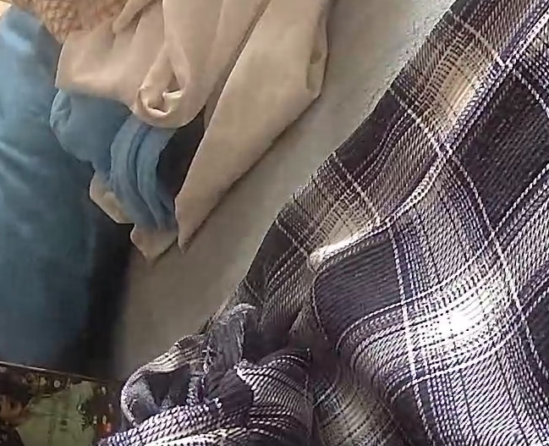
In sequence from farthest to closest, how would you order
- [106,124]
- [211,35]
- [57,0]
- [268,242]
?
[57,0]
[106,124]
[211,35]
[268,242]

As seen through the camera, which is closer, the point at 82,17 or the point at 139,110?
the point at 139,110

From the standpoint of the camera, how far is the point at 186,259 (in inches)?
16.52

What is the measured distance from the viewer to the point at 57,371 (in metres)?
0.486

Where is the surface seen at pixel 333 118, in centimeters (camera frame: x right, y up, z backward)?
(2.5, 4.6, -27.5)

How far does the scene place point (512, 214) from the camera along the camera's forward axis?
0.465 ft

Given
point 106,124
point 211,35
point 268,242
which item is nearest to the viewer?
point 268,242

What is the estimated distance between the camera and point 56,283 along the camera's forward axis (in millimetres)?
528

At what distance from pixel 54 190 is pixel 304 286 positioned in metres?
0.388

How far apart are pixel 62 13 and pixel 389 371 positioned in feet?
1.726

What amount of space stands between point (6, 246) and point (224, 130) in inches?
11.02

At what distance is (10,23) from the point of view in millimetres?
705

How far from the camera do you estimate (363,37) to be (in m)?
0.272

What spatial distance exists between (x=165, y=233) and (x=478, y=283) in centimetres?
34.0

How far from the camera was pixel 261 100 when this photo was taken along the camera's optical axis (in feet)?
1.063

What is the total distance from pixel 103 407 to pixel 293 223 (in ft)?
1.040

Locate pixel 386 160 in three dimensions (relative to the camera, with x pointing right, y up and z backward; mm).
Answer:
(35, 20, -197)

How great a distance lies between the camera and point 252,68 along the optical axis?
0.327 m

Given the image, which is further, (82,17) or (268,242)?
(82,17)

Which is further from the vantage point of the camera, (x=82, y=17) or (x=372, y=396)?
(x=82, y=17)

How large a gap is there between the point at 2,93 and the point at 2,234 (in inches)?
6.67

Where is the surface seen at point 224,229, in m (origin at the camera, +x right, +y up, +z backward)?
(-0.029, -0.004, -0.367)

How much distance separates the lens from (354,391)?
17.3 cm
